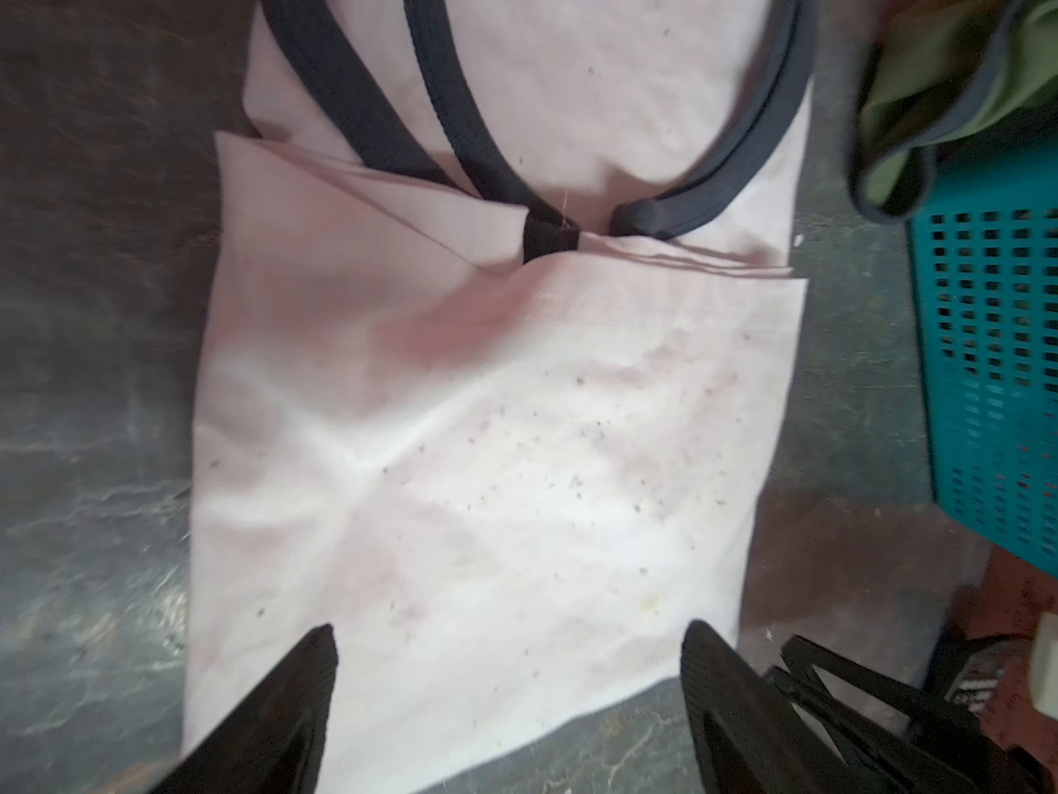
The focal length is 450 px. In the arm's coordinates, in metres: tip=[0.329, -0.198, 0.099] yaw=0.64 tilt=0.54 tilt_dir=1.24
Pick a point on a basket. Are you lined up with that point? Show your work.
Basket: pixel (1031, 227)
Where the gripper would land: (418, 523)
Gap right in the image ≈ 0.343 m
Gap up in the image ≈ 0.110 m
Image right, in the arm's axes = (cos(yaw), sin(yaw)) = (cos(0.64), sin(0.64)) = (0.802, 0.597)
Image up, in the arm's axes = (-sin(yaw), cos(yaw)) = (-0.597, 0.802)
Move = gap right × image right + gap up × image up = 0.343 × (0.802, 0.597) + 0.110 × (-0.597, 0.802) = (0.209, 0.293) m
New position = tip + move = (0.329, -0.198) + (0.209, 0.293) = (0.538, 0.095) m
Length of the move = √(0.209² + 0.293²) = 0.360 m
Lined up (within 0.02 m)? 0.360 ≥ 0.02, so no
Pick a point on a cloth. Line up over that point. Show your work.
Cloth: pixel (484, 437)
Where the gripper would land: (418, 523)
Gap right in the image ≈ 0.022 m
Gap up in the image ≈ 0.026 m
Image right, in the arm's axes = (cos(yaw), sin(yaw)) = (cos(0.64), sin(0.64)) = (0.802, 0.597)
Image up, in the arm's axes = (-sin(yaw), cos(yaw)) = (-0.597, 0.802)
Move = gap right × image right + gap up × image up = 0.022 × (0.802, 0.597) + 0.026 × (-0.597, 0.802) = (0.002, 0.034) m
New position = tip + move = (0.329, -0.198) + (0.002, 0.034) = (0.331, -0.164) m
Length of the move = √(0.002² + 0.034²) = 0.034 m
Lined up before moving (within 0.02 m)? 0.034 ≥ 0.02, so no
